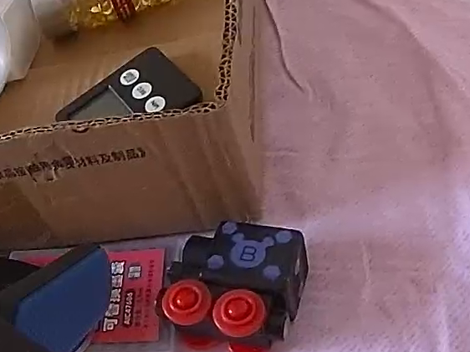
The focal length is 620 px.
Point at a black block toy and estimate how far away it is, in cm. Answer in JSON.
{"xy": [234, 284], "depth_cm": 23.1}
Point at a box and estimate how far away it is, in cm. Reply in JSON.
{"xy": [7, 182], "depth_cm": 24.2}
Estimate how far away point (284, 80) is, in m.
0.353
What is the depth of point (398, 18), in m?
0.372
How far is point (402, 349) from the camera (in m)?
0.231
